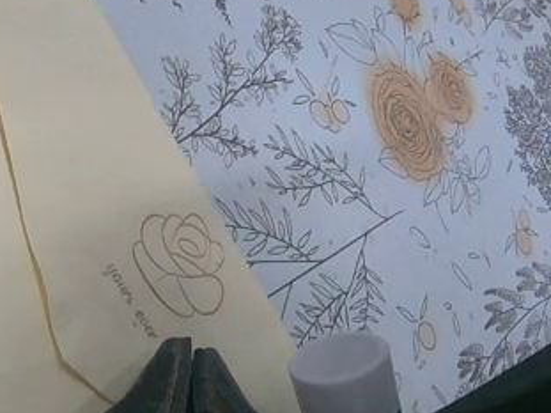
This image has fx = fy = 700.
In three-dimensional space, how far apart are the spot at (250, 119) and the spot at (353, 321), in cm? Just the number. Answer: 6.4
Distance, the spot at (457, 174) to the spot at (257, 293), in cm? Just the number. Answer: 12.4
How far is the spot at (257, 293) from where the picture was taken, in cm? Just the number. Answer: 17.4
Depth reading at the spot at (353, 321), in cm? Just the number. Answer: 20.0
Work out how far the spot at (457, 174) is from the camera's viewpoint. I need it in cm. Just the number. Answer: 27.0
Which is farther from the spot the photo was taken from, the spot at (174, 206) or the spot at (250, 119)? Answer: spot at (250, 119)
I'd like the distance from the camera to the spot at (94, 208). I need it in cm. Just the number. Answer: 14.8
